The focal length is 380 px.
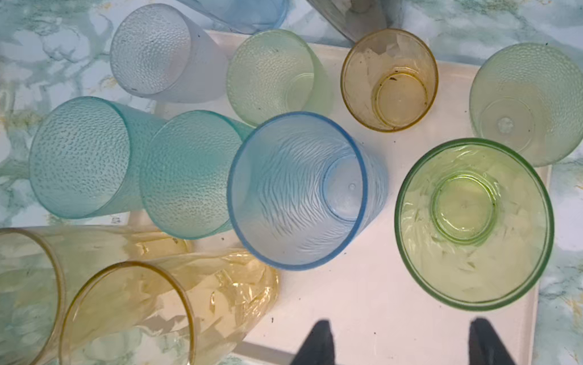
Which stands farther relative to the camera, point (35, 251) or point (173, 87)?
point (173, 87)

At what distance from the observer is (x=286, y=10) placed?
1.269 feet

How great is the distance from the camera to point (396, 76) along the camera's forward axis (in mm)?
334

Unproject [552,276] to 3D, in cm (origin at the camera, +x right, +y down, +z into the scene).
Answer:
(21.7, 7.7, 29.0)

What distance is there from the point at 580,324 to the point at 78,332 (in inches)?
13.84

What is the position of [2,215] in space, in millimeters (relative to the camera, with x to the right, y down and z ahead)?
(-284, 24, 503)

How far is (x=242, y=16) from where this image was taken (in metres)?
0.348

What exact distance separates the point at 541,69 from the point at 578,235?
0.156 m

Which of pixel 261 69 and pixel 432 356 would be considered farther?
pixel 432 356

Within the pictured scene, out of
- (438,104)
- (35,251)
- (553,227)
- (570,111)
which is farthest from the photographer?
(438,104)

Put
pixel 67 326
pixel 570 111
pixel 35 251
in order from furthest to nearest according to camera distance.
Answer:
pixel 35 251 > pixel 67 326 > pixel 570 111

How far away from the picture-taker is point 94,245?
1.027ft

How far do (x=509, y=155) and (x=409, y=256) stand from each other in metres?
0.075

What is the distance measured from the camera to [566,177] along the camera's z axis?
0.284 meters

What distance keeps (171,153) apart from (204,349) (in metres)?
0.117

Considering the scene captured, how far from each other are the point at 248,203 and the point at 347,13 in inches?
5.32

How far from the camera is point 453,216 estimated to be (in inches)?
12.50

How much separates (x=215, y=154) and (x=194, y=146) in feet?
0.055

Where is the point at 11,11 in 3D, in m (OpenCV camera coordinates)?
(-0.304, -0.187, 0.514)

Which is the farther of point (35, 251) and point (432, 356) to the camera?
point (432, 356)

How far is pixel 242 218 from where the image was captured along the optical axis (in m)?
0.244

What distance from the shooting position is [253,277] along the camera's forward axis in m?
0.341

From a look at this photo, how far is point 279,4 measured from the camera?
1.223ft
